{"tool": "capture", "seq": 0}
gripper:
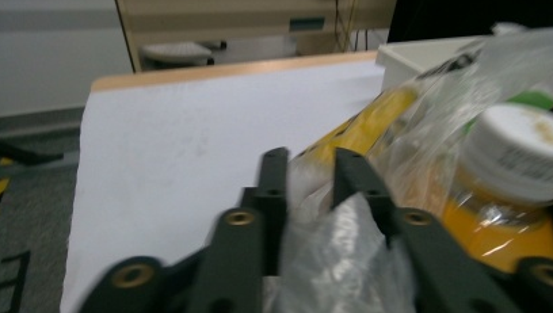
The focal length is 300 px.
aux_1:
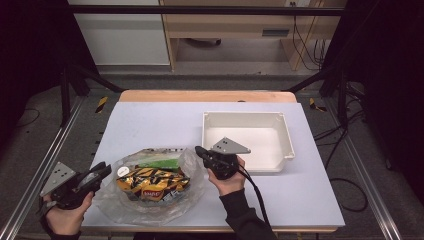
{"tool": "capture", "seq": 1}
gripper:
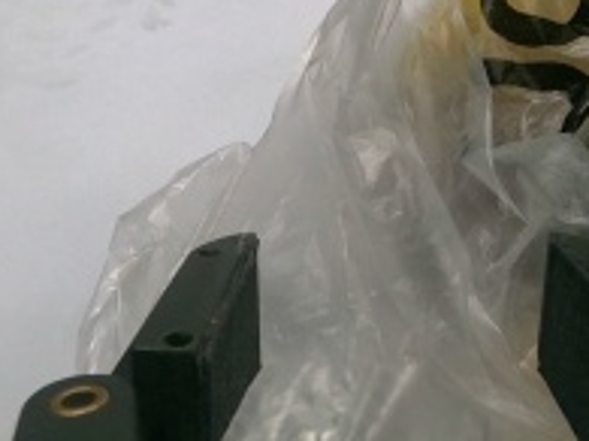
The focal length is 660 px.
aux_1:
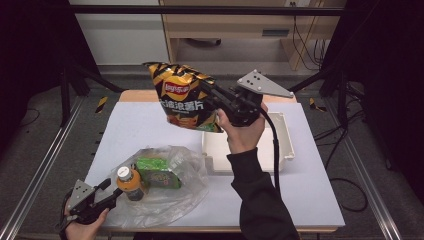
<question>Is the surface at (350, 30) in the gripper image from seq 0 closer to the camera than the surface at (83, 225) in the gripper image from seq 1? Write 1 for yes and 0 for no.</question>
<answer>0</answer>
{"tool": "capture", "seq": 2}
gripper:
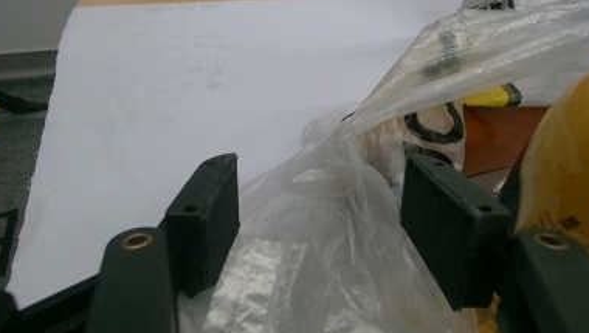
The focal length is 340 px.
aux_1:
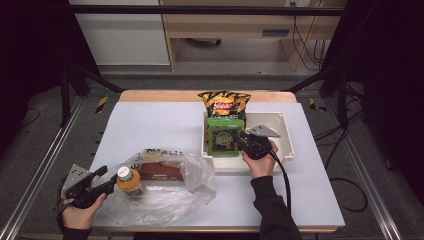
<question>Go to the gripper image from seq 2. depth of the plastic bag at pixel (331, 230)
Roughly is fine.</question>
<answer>0.2 m</answer>
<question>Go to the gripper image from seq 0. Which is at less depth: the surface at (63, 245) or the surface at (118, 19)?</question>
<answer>the surface at (63, 245)</answer>
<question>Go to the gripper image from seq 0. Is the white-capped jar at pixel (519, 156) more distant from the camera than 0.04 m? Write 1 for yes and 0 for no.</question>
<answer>1</answer>
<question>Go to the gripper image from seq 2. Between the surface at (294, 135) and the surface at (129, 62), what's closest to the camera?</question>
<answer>the surface at (294, 135)</answer>
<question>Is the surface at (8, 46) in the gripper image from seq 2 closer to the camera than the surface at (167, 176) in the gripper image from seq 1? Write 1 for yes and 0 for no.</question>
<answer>0</answer>
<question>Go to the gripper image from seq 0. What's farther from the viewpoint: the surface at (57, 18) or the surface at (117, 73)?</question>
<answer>the surface at (117, 73)</answer>
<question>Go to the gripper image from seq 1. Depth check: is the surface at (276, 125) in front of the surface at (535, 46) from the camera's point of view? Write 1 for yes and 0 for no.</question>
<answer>0</answer>
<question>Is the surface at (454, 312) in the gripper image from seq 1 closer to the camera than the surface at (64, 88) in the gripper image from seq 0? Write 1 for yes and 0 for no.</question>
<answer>1</answer>
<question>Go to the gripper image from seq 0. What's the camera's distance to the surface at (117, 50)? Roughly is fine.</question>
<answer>1.3 m</answer>
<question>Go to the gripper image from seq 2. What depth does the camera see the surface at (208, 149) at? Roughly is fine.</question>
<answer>0.2 m</answer>
